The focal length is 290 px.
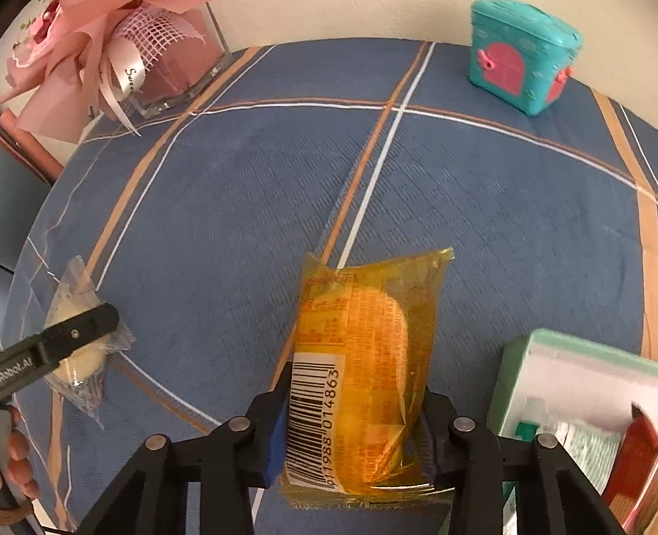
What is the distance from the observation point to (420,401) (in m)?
0.076

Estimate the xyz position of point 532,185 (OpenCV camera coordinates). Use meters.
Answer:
(0.119, -0.052, 0.135)

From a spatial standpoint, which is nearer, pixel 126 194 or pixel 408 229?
pixel 408 229

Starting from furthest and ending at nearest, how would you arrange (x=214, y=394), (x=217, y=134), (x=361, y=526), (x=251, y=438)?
1. (x=217, y=134)
2. (x=214, y=394)
3. (x=361, y=526)
4. (x=251, y=438)

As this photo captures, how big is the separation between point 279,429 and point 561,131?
259mm

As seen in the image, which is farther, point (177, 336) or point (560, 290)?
point (177, 336)

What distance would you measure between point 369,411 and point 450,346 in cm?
6.1

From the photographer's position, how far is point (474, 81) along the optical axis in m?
0.183

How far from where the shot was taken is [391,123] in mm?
174

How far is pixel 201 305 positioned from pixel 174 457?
0.103 metres

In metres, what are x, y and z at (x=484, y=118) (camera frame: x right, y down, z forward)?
(0.108, -0.110, 0.164)

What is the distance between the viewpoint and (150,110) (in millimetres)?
293

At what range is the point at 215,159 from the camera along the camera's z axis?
0.202 metres

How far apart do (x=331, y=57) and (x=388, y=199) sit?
204 millimetres

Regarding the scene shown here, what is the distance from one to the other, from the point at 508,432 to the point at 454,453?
58 millimetres

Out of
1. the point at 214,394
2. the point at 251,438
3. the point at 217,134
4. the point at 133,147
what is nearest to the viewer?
the point at 251,438

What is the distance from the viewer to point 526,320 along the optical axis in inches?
4.35

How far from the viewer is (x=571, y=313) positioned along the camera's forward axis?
0.343 feet

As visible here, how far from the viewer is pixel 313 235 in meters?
0.153

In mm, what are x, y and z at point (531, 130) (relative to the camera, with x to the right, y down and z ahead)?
(143, -104, 153)

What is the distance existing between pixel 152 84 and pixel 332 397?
1.238 ft

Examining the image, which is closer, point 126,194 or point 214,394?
point 214,394

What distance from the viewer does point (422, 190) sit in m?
0.148
